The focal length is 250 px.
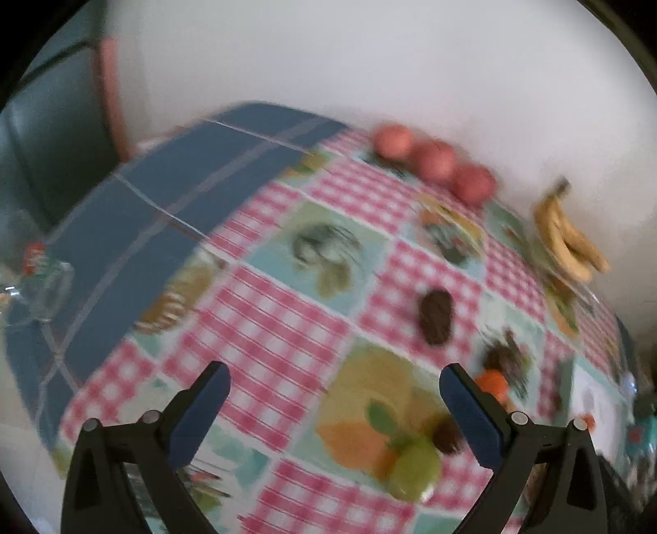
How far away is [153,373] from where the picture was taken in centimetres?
16.0

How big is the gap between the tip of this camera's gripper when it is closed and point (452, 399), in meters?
0.07

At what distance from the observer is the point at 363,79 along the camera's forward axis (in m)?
0.35

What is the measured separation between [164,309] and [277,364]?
11.5 centimetres

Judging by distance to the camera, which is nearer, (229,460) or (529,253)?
(229,460)

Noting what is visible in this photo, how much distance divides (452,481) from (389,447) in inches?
2.95

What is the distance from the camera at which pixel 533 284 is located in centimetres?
28.9

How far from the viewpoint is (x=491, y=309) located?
25.2 cm

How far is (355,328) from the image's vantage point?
21.6 cm

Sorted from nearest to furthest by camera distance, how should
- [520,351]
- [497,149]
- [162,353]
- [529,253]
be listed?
[162,353] → [520,351] → [529,253] → [497,149]

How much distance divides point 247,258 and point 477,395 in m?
0.22

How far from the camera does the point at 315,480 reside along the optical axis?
0.15 metres

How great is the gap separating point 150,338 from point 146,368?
1.06 inches

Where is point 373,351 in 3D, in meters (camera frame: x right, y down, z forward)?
(0.034, 0.053, 0.207)

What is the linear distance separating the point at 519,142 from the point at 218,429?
57.0 cm

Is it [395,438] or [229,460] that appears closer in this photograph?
[229,460]

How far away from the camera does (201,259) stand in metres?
0.22

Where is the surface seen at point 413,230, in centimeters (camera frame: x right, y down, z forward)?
(9.7, -7.0, 28.8)

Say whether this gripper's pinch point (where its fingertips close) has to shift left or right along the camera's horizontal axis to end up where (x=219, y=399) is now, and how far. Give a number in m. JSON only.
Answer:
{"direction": "left", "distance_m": 0.045}

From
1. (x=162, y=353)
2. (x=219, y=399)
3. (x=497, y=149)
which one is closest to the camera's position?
(x=219, y=399)

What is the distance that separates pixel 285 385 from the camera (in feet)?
0.59

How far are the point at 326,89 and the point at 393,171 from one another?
0.813 feet

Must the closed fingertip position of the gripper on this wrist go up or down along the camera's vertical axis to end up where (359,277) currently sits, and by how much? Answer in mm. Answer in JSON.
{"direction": "up", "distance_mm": 46}

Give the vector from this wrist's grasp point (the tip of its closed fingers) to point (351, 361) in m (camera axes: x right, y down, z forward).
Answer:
(0.016, 0.024, 0.069)

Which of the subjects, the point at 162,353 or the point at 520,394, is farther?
the point at 520,394

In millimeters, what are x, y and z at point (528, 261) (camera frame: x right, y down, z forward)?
(314, -44, 315)

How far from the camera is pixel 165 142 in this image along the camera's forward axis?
1.077 ft
